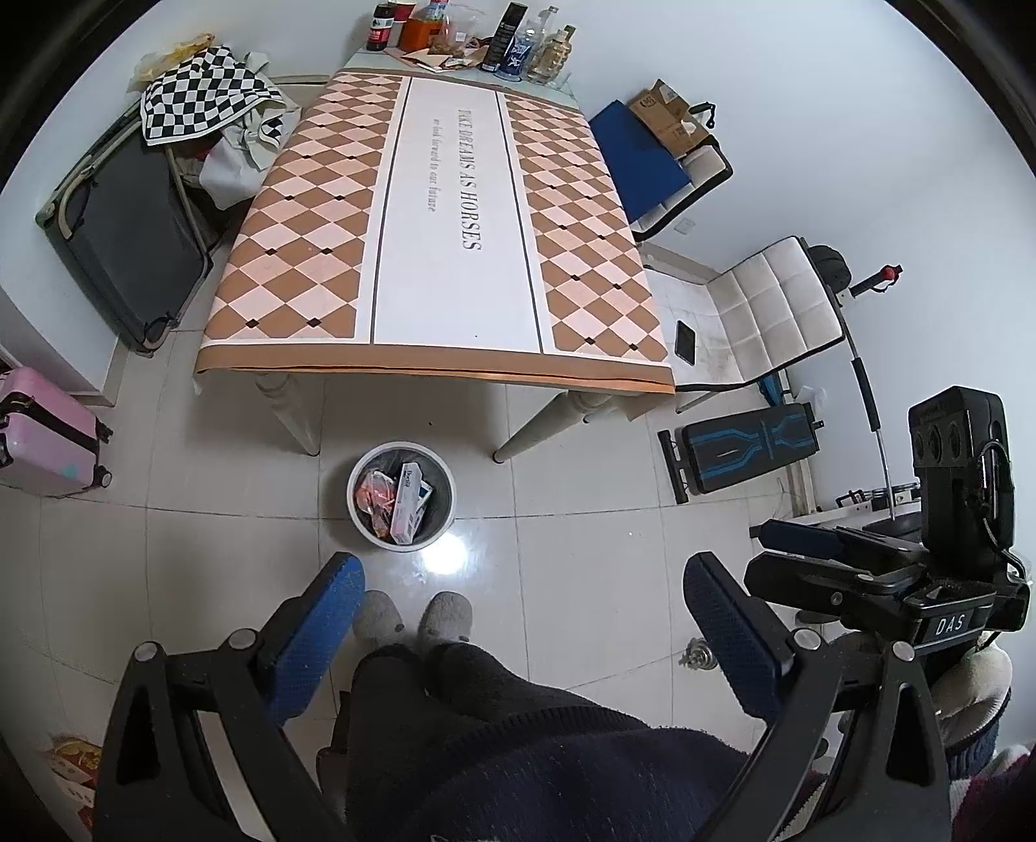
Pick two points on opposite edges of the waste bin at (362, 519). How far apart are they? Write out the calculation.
Physical size ≈ 24.4 cm
Edge pixels: (401, 441), (401, 552)
Apparent size = 552 - 441 = 111 px
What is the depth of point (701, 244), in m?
1.755
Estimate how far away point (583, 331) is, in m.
0.559
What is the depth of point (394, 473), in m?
0.965
